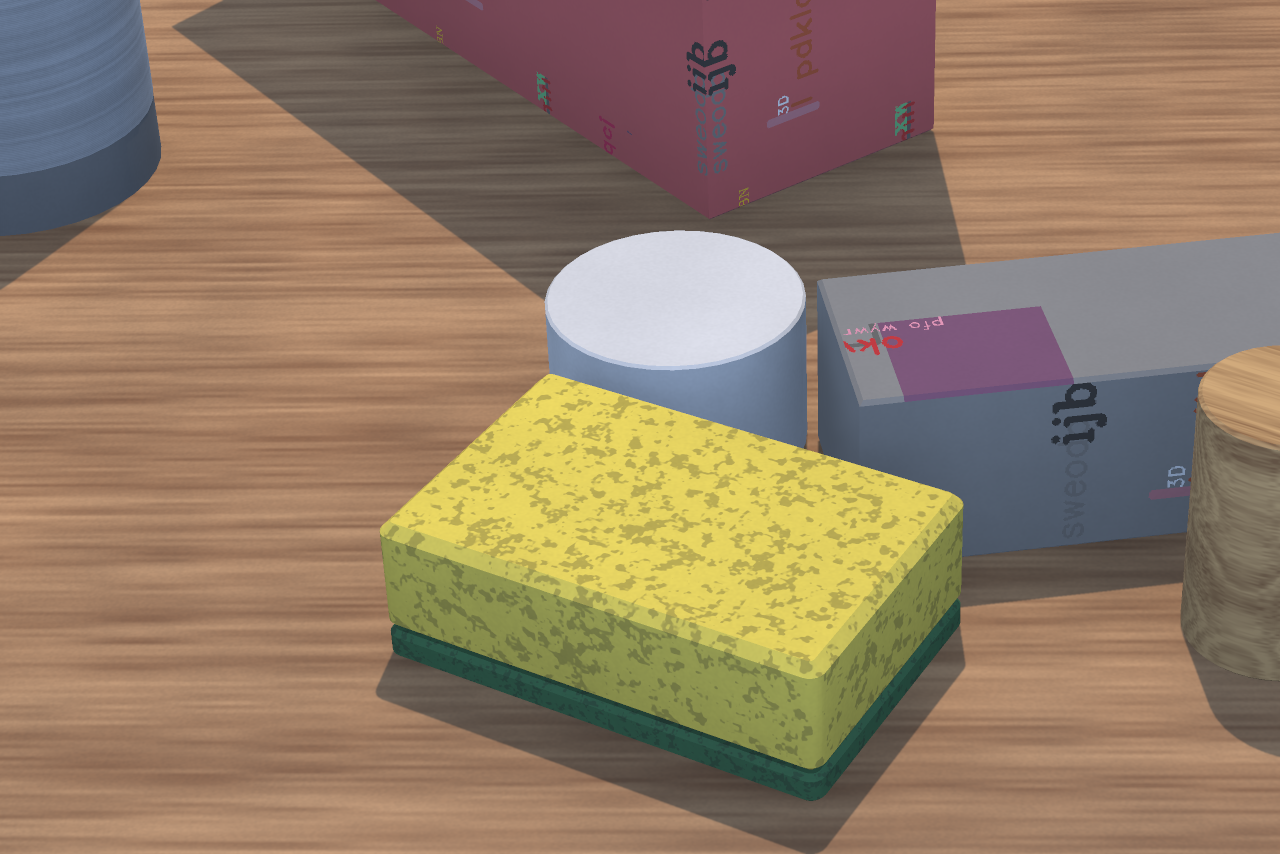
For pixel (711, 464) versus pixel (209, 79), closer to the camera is pixel (711, 464).
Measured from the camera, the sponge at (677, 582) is 19.5 inches away.
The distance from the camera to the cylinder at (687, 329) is 21.8 inches.
